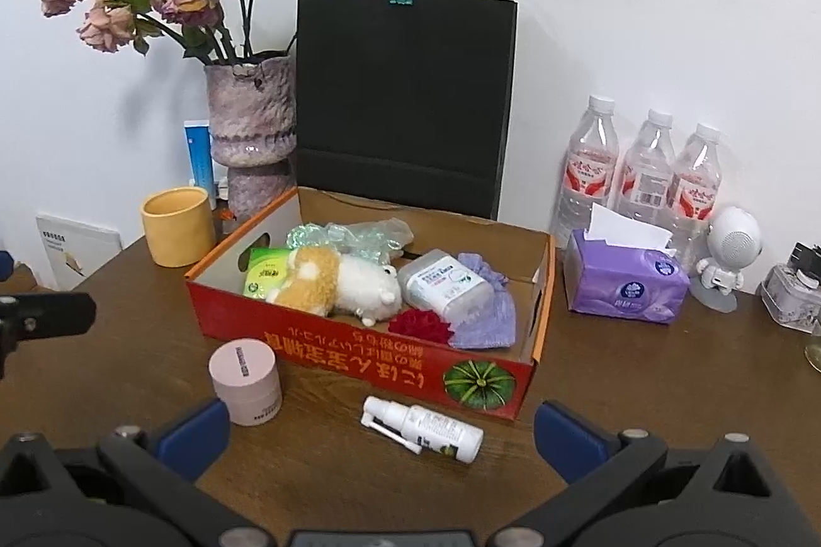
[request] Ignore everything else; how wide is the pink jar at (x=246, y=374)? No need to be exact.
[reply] About 55 mm, judging by the image.
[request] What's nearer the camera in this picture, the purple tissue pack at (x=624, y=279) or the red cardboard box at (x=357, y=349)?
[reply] Closer: the red cardboard box
